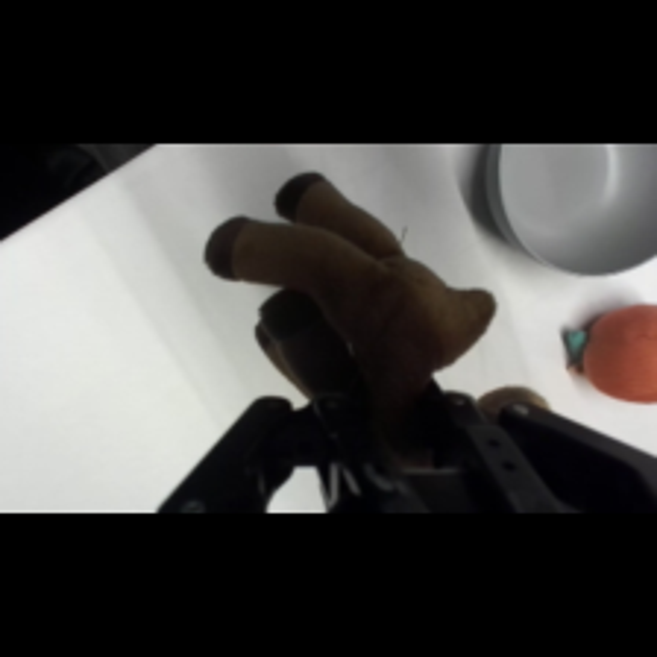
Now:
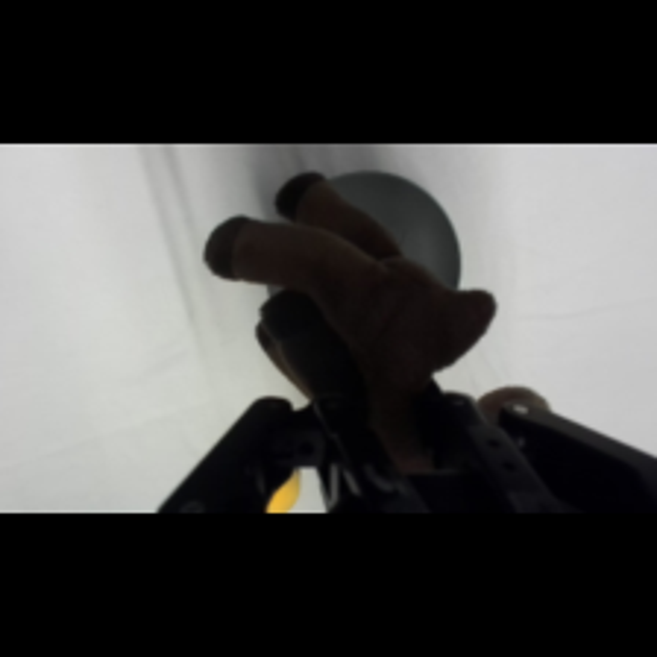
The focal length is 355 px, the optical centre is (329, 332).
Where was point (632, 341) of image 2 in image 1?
out of view
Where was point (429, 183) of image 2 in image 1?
out of view
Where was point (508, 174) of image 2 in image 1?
out of view
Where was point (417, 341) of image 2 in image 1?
moved
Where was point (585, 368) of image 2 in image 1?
out of view
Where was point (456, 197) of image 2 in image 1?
out of view
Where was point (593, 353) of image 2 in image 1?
out of view
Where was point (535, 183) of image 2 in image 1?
out of view
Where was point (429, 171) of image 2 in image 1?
out of view
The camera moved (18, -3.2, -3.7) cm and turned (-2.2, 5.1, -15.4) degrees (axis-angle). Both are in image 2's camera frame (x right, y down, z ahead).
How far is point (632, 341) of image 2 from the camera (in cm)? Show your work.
Same point in image 1: out of view, so can't triangulate
Estimated depth ≈ 42.2 cm
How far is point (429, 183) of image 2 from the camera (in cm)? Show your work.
Same point in image 1: out of view, so can't triangulate
Estimated depth ≈ 36.0 cm
